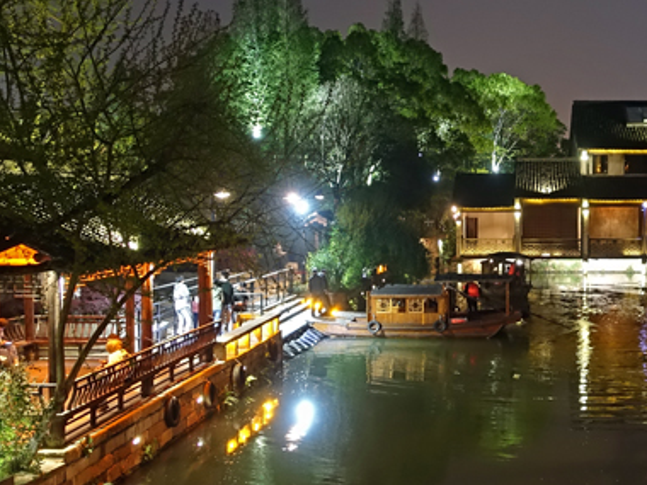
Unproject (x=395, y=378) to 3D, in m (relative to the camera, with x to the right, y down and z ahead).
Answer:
(1.84, 3.44, 21.83)

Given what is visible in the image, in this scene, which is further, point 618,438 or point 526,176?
point 526,176

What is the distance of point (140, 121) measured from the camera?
12.8m

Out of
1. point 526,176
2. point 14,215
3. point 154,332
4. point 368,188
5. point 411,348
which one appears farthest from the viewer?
point 526,176

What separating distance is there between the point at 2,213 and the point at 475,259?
32.8m

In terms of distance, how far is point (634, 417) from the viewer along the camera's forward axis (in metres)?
16.6

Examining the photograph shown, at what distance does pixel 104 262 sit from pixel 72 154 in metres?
1.46

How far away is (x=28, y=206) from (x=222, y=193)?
181 inches

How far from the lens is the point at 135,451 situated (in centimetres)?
1491

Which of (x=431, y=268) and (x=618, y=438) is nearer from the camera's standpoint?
(x=618, y=438)

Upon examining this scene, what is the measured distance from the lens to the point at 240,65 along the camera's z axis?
39706 mm

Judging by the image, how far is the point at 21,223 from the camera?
1048 cm

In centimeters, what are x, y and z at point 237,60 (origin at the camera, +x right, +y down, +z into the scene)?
(-360, -786, 3844)

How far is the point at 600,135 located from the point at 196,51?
3820 centimetres

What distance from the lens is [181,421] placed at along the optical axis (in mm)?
17010

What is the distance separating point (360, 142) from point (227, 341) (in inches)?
824

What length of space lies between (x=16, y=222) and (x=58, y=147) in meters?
0.98

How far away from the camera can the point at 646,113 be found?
49.5 metres

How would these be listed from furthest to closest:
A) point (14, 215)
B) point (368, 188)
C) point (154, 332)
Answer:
point (368, 188) > point (154, 332) > point (14, 215)

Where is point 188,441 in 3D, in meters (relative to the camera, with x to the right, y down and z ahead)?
(-2.47, 3.72, 16.73)

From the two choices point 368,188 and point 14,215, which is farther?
point 368,188

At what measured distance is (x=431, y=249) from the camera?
4287cm

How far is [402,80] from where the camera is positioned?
44580 millimetres
